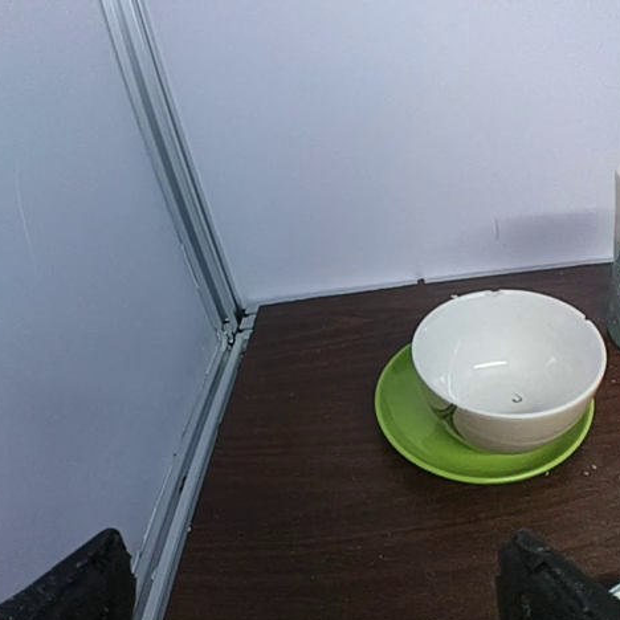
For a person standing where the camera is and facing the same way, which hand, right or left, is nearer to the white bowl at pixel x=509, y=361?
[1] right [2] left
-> 1
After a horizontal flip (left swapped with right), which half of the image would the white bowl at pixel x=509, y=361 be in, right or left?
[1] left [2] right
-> 1
